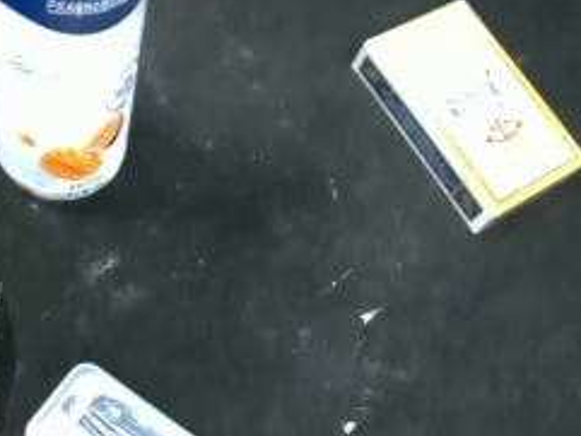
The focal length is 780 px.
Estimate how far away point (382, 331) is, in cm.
31.4
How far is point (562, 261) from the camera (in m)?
0.346
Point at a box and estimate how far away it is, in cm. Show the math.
Pixel: (490, 140)
Opposite edges: (406, 25), (531, 196)
Size in pixels = √((531 − 406)² + (196 − 25)²) = 212 px
True size ≈ 9.6 cm
Depth = focal length × true size ÷ size in pixels = 780 × 9.6 ÷ 212 = 35.3 cm
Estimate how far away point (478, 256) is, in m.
0.337
